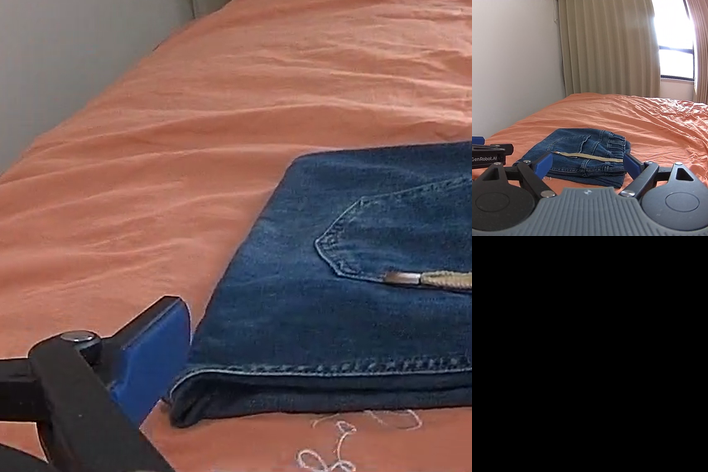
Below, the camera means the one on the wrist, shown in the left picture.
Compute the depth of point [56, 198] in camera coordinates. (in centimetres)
Roughly 58.0cm from the viewpoint.

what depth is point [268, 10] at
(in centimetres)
It's about 101.1cm away.

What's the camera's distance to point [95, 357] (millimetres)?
105mm from the camera.

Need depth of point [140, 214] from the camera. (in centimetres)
Looks like 54.4cm.

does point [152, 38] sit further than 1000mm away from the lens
Yes

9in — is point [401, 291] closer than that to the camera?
No

